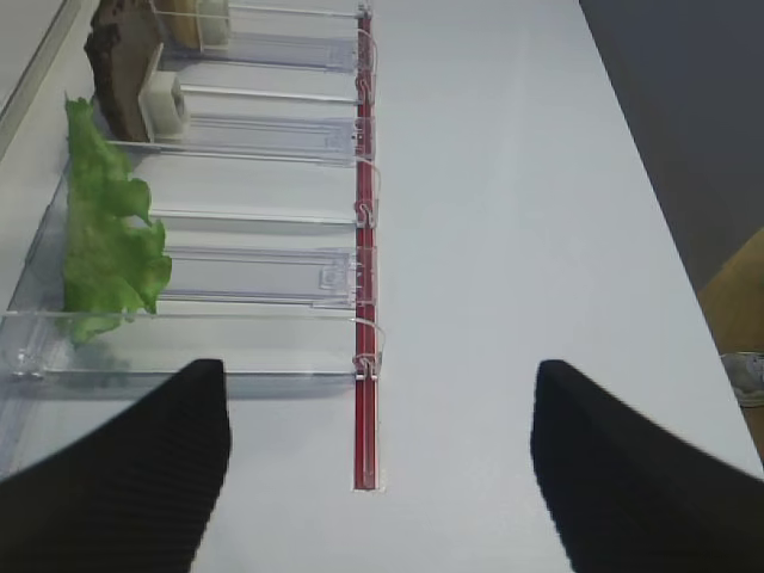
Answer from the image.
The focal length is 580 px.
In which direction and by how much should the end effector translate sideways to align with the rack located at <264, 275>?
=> The left/right gap between the gripper fingers and the rack located at <264, 275> measures 0.068 metres left.
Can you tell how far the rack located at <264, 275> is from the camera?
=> The camera is separated from the rack located at <264, 275> by 0.337 metres.
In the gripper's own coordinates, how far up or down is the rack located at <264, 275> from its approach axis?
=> The gripper's vertical error to the rack located at <264, 275>, expressed in its own frame, is 0.059 metres down.
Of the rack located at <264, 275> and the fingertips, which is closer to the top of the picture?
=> The rack located at <264, 275> is nearer the top of the picture than the fingertips.
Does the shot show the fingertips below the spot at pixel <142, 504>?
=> No.
